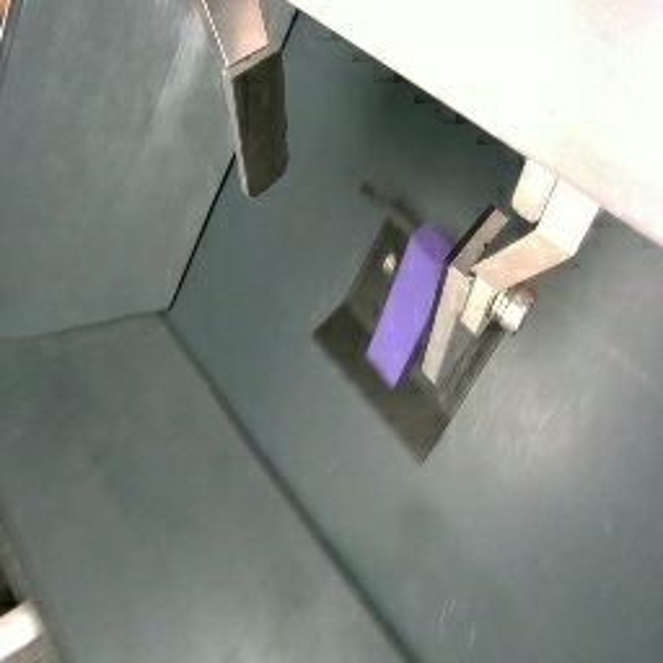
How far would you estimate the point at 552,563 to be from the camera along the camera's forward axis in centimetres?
30.0

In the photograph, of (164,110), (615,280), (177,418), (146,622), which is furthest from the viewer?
(177,418)

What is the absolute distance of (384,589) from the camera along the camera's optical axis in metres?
0.360

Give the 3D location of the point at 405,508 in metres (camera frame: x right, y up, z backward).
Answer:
(0.071, -0.116, -0.350)

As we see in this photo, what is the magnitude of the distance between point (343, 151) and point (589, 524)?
0.299m

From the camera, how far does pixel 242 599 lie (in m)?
0.354

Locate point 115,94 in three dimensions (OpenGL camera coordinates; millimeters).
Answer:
(-199, 169, -381)

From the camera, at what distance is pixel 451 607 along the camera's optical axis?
33.4cm

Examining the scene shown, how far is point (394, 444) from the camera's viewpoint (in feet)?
1.159

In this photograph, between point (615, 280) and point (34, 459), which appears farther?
point (34, 459)

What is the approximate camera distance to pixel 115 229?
1.391 feet

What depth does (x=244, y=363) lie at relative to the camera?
42.5 centimetres

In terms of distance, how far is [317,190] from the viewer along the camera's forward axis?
38.2 centimetres

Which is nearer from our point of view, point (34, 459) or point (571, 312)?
point (571, 312)

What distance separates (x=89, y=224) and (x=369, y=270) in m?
0.295

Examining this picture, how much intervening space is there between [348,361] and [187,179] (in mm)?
227

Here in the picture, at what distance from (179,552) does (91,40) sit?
36.0 cm

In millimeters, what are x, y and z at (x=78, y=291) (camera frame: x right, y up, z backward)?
(-270, 33, -442)

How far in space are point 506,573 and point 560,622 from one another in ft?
0.139

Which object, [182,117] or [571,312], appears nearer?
[571,312]

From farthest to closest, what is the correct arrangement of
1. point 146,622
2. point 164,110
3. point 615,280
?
1. point 164,110
2. point 146,622
3. point 615,280

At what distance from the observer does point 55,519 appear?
1.225ft

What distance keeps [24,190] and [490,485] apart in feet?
1.570
